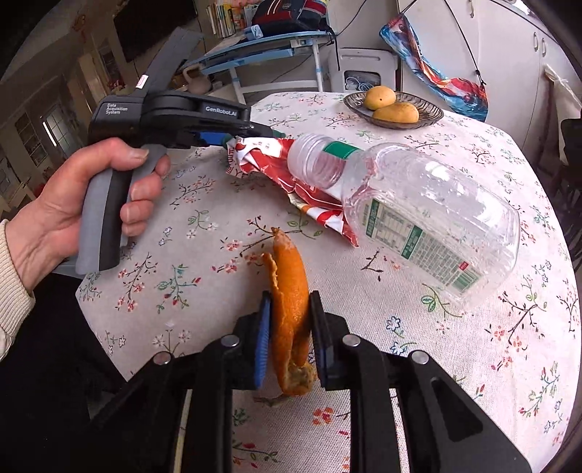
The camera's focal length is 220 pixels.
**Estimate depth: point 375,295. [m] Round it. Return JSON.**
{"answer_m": 0.13}

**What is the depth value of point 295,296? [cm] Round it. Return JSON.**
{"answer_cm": 11}

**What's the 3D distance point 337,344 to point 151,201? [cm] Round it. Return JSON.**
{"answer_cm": 18}

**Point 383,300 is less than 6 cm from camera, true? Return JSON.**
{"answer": false}

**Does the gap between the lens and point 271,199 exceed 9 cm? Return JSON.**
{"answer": true}

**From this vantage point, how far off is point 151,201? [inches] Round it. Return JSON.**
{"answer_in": 6}

